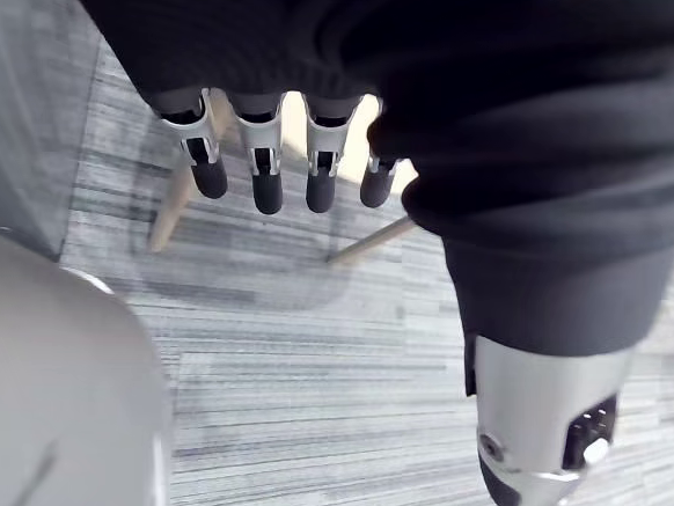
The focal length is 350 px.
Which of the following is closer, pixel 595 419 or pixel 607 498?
pixel 595 419

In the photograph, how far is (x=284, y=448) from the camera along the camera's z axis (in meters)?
0.603

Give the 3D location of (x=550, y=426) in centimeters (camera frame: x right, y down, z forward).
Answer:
(4.9, 4.0, 8.0)

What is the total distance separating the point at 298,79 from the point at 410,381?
0.760 m

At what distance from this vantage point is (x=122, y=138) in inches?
23.60

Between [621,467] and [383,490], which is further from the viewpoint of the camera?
[621,467]

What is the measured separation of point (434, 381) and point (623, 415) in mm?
703

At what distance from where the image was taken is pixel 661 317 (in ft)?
4.247

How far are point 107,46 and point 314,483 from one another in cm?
84.8

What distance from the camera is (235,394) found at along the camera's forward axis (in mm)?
588

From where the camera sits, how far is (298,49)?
0.063 meters

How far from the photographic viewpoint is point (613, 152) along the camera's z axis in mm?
43

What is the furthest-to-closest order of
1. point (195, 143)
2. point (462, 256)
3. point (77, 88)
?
point (77, 88)
point (195, 143)
point (462, 256)

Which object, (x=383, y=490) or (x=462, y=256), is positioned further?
(x=383, y=490)

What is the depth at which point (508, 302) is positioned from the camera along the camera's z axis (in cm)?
7.3

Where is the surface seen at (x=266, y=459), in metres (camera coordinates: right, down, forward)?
(-0.118, 0.346, 0.588)

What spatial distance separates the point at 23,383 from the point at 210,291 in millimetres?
487

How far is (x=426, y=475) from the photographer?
721 millimetres

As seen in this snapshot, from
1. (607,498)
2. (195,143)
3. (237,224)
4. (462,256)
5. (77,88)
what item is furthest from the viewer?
(607,498)

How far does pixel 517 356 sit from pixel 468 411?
2.753 feet

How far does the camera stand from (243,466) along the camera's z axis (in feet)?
1.867

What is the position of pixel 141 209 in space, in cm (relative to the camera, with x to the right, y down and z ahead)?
(-32.6, -7.3, 58.8)
